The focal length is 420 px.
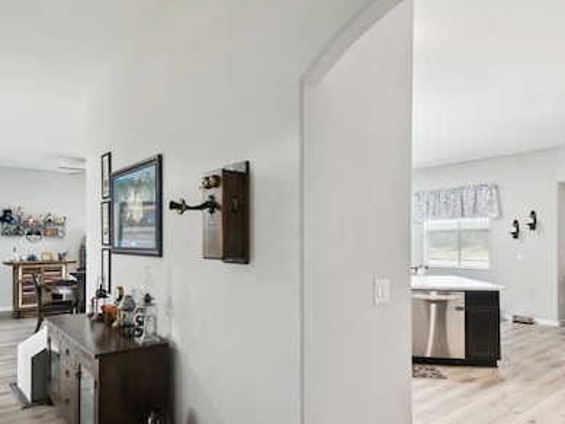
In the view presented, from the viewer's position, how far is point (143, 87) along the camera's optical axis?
10.4 feet

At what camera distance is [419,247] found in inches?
358

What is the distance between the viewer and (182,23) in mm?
2707

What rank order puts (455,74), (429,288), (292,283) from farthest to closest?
(429,288)
(455,74)
(292,283)

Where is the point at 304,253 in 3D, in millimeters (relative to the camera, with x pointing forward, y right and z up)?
(1771, 87, -179)

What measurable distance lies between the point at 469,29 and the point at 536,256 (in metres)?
5.43

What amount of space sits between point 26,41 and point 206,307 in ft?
8.44

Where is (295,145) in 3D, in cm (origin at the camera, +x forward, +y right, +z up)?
(183, 5, 27)

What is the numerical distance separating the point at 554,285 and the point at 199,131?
276 inches

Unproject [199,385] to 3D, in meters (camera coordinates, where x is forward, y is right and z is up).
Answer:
(2.31, -0.48, -0.99)

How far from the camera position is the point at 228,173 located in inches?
80.0

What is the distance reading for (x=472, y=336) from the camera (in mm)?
4754

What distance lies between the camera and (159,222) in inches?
110

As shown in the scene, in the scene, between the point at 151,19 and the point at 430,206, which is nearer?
the point at 151,19

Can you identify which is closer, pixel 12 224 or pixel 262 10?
pixel 262 10

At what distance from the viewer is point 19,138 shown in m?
6.01

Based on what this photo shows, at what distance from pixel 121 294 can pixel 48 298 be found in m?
5.43

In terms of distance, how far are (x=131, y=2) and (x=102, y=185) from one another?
1.66 m

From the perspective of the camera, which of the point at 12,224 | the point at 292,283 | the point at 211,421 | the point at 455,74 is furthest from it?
the point at 12,224

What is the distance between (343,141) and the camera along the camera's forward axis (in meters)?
2.00

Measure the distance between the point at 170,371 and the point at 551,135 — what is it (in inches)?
254

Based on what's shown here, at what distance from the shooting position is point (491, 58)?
3847 mm

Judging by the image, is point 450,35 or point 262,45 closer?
point 262,45
